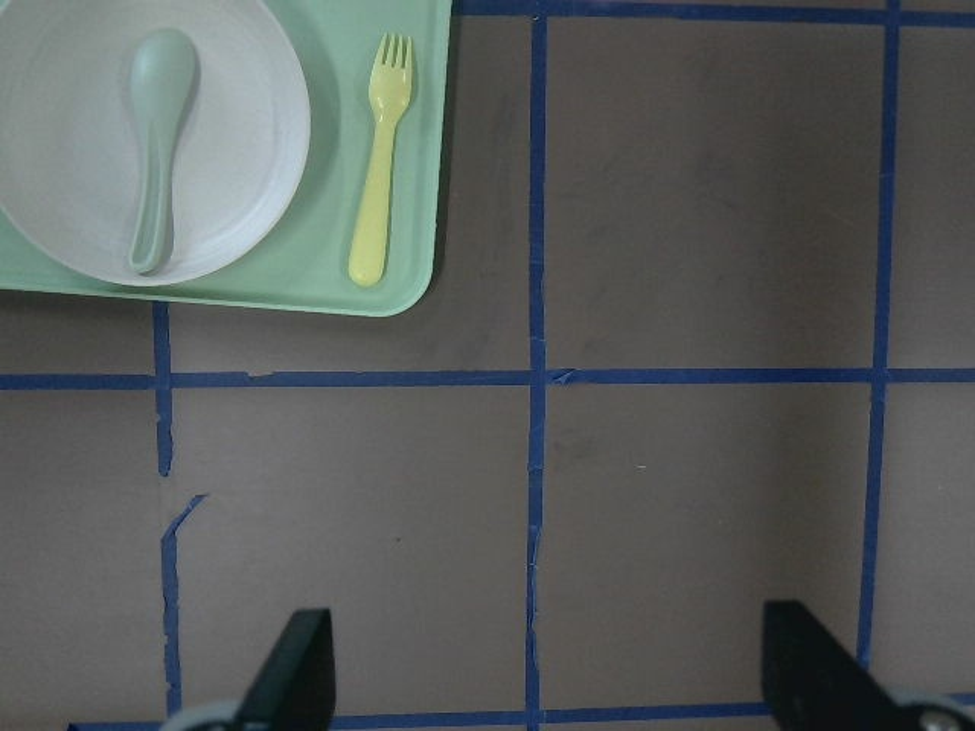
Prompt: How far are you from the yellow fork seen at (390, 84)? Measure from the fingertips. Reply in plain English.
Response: From the end effector fingertips to the yellow fork it is 37.9 cm.

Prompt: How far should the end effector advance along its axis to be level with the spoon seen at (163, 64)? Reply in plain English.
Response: For the fingertips to be even with the spoon, the arm must advance 29.8 cm.

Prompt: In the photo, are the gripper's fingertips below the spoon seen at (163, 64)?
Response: Yes.

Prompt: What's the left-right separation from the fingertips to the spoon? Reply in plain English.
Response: In the left-right direction, the spoon is displaced from the claw by 21.7 cm left.

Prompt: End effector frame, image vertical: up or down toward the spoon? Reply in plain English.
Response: To be aimed dead at the spoon, I should move in my camera view up.

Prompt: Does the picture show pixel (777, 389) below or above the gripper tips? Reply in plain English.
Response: Pixel (777, 389) appears above the gripper tips in the picture.

